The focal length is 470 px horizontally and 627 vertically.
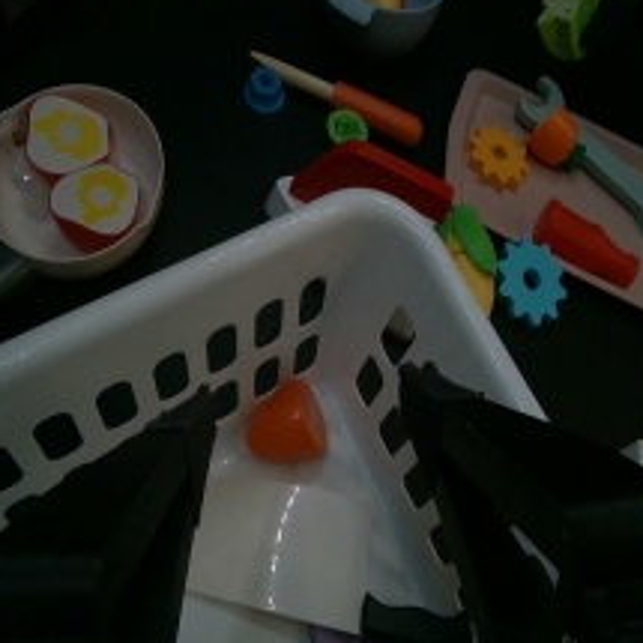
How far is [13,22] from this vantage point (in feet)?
1.139

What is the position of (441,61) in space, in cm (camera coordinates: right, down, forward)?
(11.5, -18.9, 45.8)

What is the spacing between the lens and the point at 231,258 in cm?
19.0

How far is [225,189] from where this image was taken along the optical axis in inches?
13.74

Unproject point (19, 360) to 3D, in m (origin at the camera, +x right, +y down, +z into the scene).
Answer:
(-0.105, 0.010, 0.158)

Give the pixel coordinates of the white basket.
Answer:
(127, 387)

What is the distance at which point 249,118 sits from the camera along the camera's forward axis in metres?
0.381

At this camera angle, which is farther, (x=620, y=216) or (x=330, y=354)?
(x=620, y=216)

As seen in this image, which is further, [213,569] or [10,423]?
[213,569]

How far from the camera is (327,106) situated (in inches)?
15.81

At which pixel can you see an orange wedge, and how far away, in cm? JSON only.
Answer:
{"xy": [285, 423], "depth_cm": 26.2}

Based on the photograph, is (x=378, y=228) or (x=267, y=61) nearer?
(x=378, y=228)

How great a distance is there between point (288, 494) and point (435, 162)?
249 mm

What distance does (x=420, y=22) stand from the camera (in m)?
0.402

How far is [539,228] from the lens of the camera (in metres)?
0.378

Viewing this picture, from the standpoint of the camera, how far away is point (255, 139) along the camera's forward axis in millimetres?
374

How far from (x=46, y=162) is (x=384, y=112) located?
0.829 feet

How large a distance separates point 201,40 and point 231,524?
1.028 feet

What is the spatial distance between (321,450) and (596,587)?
203 mm

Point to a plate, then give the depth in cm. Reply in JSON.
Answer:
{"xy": [16, 204], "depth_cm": 30.0}
